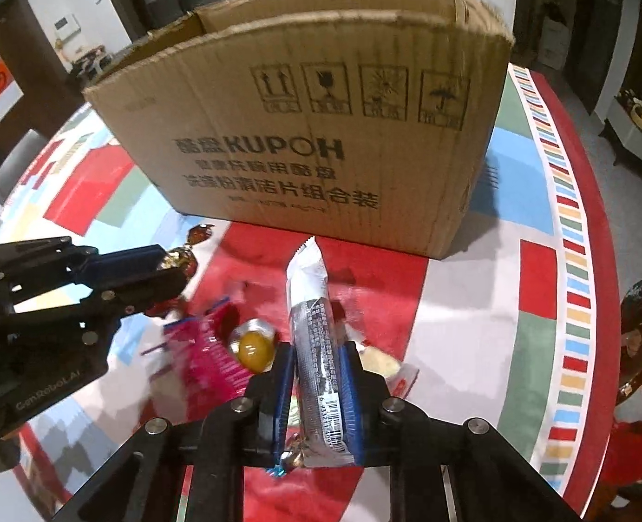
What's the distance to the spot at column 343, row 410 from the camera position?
Roughly 9.3 centimeters.

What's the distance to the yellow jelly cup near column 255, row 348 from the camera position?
Roughly 16.1 centimeters.

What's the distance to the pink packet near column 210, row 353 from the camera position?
Roughly 14.8 centimeters.

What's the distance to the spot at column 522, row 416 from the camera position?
Roughly 12.5 centimeters.

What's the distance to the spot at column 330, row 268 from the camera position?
Roughly 19.4 centimeters.

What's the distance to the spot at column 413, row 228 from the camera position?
Roughly 15.8 centimeters.

